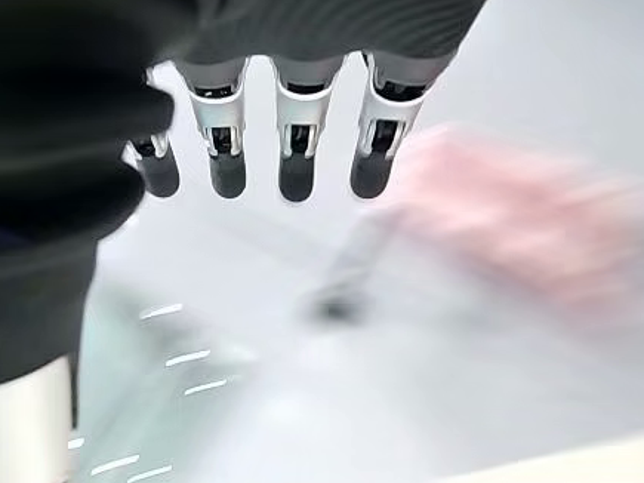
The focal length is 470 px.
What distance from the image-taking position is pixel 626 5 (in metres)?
1.07

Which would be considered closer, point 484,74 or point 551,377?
point 551,377

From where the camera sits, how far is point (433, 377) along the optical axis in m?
0.63

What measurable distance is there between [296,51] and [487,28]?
3.446 ft

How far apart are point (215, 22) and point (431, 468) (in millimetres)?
591

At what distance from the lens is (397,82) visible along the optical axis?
0.475ft

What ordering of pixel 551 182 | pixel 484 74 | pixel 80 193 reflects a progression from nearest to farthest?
pixel 80 193 → pixel 551 182 → pixel 484 74

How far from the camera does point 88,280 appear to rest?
7.1cm

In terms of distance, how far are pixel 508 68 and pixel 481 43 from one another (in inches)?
3.27

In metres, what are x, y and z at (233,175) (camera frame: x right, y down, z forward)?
(-0.037, -0.027, 0.196)

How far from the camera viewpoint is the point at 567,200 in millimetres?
693

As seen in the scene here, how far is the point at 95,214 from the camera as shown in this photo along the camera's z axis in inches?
2.45

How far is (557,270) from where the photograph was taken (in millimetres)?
726

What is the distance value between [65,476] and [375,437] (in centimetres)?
53.7

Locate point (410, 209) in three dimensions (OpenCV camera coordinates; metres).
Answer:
(0.139, -0.048, 0.786)

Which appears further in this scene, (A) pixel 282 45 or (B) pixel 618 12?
(B) pixel 618 12

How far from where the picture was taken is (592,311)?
68.8cm

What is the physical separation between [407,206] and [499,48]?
0.42m

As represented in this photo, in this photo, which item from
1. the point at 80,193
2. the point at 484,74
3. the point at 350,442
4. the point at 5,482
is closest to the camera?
the point at 80,193

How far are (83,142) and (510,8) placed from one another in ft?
3.87

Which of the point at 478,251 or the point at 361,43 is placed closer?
the point at 361,43

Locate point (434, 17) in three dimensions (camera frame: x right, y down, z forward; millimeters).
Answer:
(22, -44, 105)

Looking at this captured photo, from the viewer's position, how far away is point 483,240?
2.470ft
